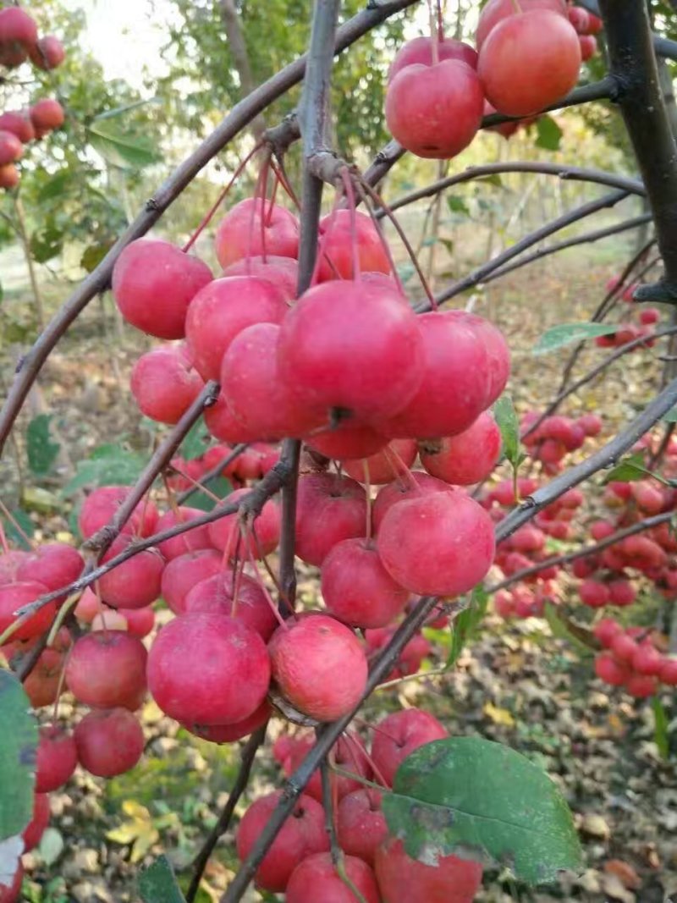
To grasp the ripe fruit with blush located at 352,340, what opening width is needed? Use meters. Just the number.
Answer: 0.024
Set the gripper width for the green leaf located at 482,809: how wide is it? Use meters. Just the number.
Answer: 0.028
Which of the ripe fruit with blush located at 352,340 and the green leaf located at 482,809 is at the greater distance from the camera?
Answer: green leaf
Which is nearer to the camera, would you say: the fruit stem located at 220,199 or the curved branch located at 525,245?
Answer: fruit stem
